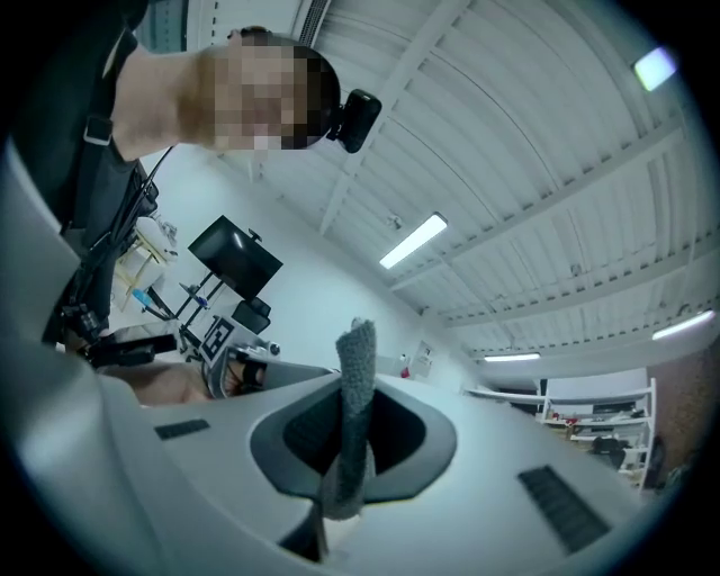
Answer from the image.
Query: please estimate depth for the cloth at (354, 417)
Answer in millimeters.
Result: 76 millimeters
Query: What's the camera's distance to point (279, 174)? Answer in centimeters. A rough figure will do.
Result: 257 centimeters
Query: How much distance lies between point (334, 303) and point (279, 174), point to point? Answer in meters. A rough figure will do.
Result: 2.53 meters
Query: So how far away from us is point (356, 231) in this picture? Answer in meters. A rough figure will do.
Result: 2.90 meters
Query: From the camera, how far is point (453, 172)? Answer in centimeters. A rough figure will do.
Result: 146 centimeters
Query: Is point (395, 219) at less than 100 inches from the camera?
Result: yes
